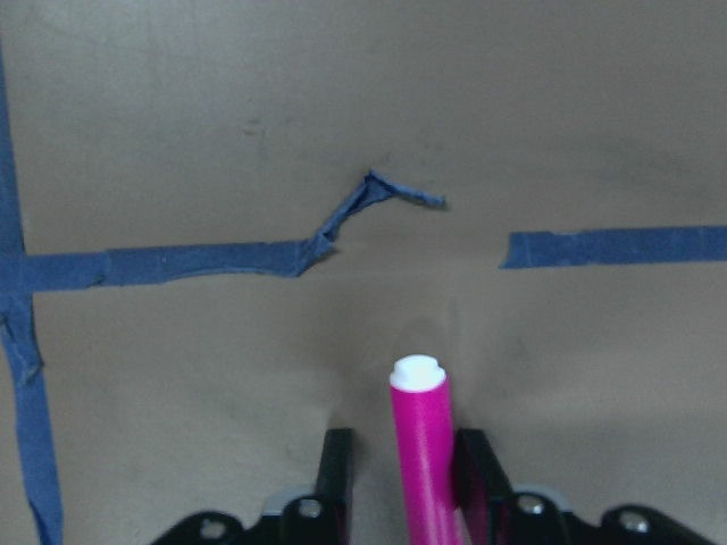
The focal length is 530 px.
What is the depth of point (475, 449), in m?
0.139
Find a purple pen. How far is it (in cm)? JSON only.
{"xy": [420, 385], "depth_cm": 13.7}
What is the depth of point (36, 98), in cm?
13.5
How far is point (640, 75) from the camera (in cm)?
14.1
